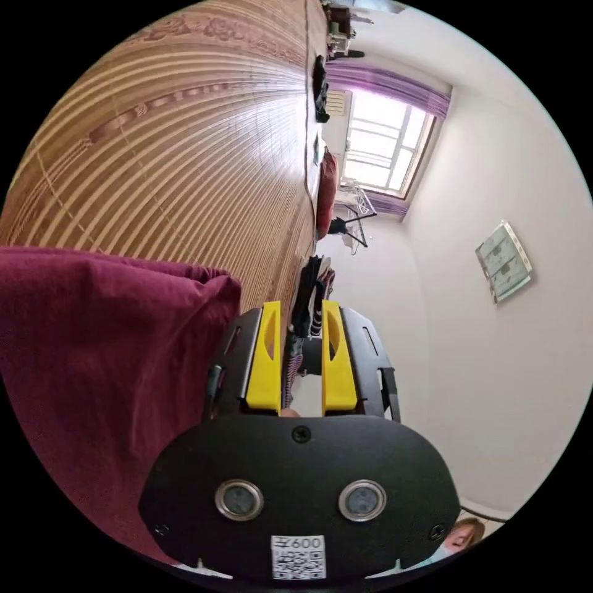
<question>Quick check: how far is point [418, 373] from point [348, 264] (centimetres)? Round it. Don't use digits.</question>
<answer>Three hundred forty-five centimetres.</answer>
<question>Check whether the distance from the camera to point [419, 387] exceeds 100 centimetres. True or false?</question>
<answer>True.</answer>
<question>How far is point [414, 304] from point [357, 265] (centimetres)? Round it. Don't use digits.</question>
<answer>One hundred ninety-four centimetres.</answer>
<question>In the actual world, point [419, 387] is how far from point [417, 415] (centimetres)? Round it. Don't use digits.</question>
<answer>Seventy centimetres.</answer>
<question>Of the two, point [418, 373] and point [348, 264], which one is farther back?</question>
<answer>Point [348, 264].</answer>
